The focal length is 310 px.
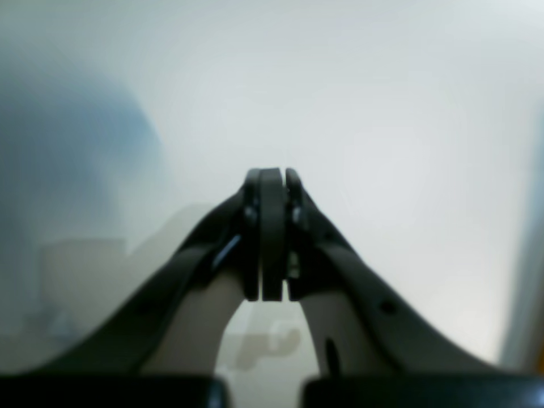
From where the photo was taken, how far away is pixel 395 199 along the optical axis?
18.9cm

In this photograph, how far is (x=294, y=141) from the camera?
0.190m

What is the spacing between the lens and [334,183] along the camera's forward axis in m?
0.189

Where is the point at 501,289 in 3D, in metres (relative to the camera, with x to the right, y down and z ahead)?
(0.138, 0.051, 0.185)

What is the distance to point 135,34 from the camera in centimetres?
19.5

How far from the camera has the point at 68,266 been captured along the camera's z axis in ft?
0.607

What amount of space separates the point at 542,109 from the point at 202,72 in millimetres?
215

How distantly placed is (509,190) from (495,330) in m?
0.085

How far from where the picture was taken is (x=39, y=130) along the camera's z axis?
0.192 metres

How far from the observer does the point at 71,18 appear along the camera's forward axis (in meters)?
0.198

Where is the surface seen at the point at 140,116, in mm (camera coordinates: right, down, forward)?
(-82, -55, 192)

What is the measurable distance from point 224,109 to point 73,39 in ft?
0.358

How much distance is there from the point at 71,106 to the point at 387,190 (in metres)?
0.205

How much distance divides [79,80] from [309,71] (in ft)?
0.480

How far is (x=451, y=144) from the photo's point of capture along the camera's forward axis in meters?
0.191

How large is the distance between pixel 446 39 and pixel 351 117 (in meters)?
0.079

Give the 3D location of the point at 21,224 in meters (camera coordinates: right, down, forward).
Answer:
(-0.155, 0.012, 0.188)

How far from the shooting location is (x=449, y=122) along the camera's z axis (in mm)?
192
